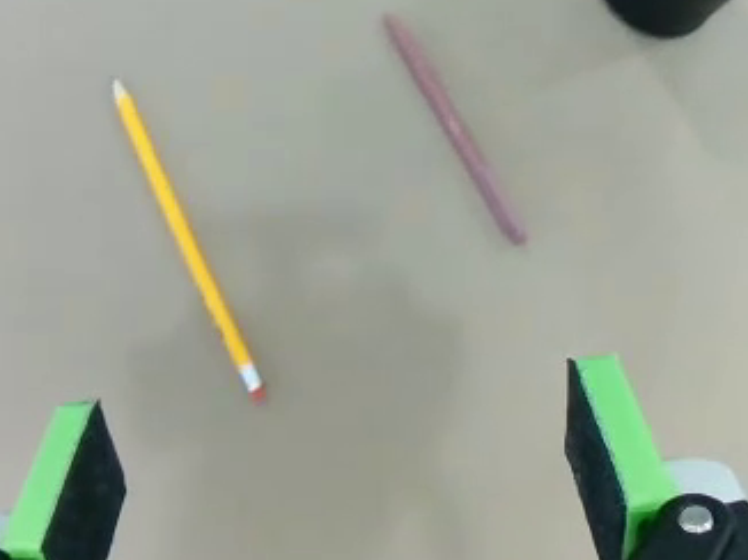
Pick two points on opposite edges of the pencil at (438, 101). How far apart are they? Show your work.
Actual size ≈ 14.4 cm
Opposite edges: (389, 14), (521, 245)
Size in the image = √((521 − 389)² + (245 − 14)²) = 266 px
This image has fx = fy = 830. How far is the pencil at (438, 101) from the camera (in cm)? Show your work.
Depth = focal length × actual size / size in the image = 830 × 14.4 / 266 = 44.9 cm
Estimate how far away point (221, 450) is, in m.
0.411
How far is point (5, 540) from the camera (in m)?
0.102
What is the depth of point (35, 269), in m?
0.424
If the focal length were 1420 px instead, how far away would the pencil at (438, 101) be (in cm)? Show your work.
Depth = focal length × actual size / size in the image = 1420 × 14.4 / 266 = 76.9 cm
